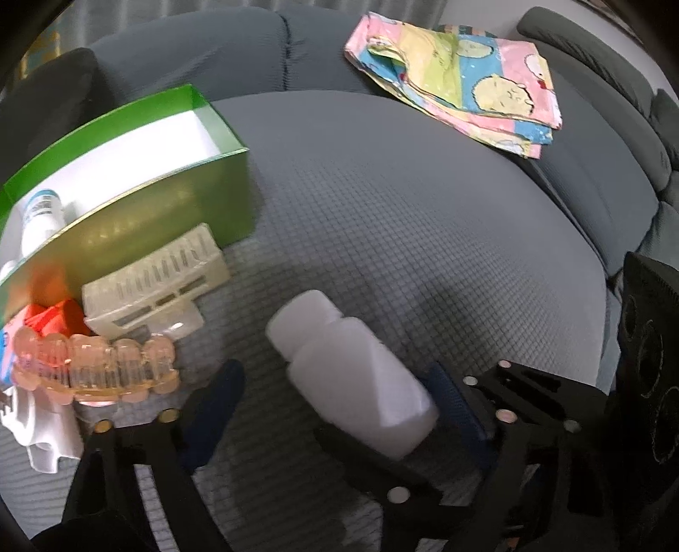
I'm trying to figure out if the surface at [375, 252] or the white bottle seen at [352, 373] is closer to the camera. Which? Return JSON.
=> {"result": "white bottle seen at [352, 373]"}
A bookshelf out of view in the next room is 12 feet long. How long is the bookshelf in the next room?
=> 12 feet
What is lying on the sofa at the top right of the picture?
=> Folded colourful cloth
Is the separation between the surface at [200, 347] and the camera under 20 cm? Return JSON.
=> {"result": true}
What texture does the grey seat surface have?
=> It has a fine grid-like, quilted texture.
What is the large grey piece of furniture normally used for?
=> Sitting
